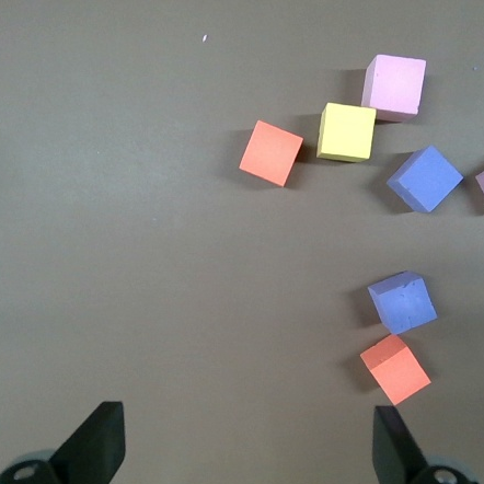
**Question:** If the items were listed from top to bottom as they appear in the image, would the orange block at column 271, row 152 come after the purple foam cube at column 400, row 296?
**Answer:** No

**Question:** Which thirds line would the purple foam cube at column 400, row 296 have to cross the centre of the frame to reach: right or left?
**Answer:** Left

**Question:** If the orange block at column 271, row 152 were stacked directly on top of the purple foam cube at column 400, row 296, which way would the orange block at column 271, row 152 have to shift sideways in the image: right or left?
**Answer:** Right

